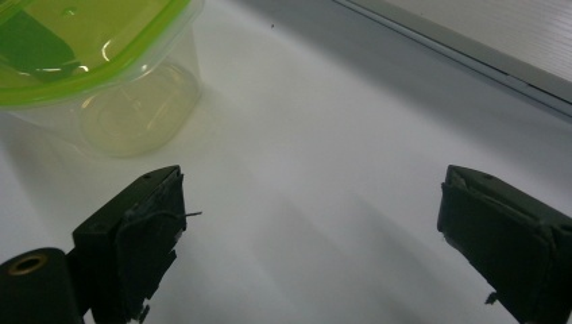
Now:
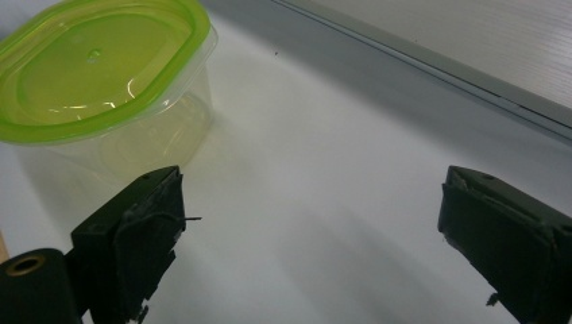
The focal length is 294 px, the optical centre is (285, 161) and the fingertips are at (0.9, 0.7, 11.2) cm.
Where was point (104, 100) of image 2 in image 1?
[77, 63]
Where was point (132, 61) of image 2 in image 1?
[109, 22]
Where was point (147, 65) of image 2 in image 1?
[125, 27]
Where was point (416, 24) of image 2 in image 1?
out of view
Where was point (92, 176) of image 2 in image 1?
[71, 148]
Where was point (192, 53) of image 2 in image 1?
[174, 16]
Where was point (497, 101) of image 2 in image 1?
[504, 80]
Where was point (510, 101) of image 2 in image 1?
[519, 80]
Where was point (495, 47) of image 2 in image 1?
[505, 22]
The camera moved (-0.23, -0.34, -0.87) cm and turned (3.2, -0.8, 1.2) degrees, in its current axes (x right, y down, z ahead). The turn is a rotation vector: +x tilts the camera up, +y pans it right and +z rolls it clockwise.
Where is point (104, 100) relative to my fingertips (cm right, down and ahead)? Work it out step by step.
In image 1: (77, 63)
Lens distortion: small
Without the rotation = (77, 63) rotated by (-3.2, 0.8, -1.2) degrees = (85, 86)
Shift in x = 85 - 104 = -19 px
Pixels from centre = 85 - 285 = -200 px
Depth = (focal length * move right - pixels from centre * move ahead) / shift = (294 * (-0.23) - (-200) * (-0.87)) / (-19) = (-67.62 - 174) / (-19) = -241.62 / (-19) = 12.7 cm
Right of the camera = (x - centre x) * depth / focal length = (104 - 285) * 12.7 / 294 = -7.8 cm
Down from the camera = (y - centre y) * depth / focal length = (100 - 161) * 12.7 / 294 = -2.6 cm
From the fingertips = (right, down, depth) - fingertips = (-7.8, -2.6, 12.7) - (0.9, 0.7, 11.2) = (-8.7, -3.3, 1.5) cm
Between the fingers? no
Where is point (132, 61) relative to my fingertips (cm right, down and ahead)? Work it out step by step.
In image 1: (109, 22)
Lens distortion: small, but there's too little parallax to triangulate reliably
Depth by eye ~ 13.2 cm
Right of the camera = (x - centre x) * depth / focal length = (132 - 285) * 13.2 / 294 = -6.9 cm
Down from the camera = (y - centre y) * depth / focal length = (61 - 161) * 13.2 / 294 = -4.5 cm
From the fingertips = (right, down, depth) - fingertips = (-6.9, -4.5, 13.2) - (0.9, 0.7, 11.2) = (-7.8, -5.2, 2.0) cm
Between the fingers? no
